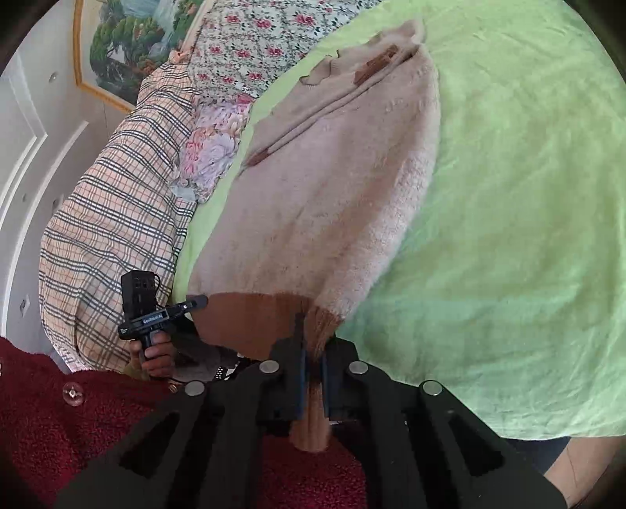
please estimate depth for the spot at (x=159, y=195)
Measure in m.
Approx. 0.694 m
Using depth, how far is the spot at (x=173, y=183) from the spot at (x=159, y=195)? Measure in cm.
Approx. 7.9 cm
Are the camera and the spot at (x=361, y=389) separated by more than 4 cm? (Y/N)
Y
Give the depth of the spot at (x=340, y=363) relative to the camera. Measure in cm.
Approx. 8.7 cm
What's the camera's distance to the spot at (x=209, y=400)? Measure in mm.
Approx. 66 mm
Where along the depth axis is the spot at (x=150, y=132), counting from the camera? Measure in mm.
Approx. 637 mm
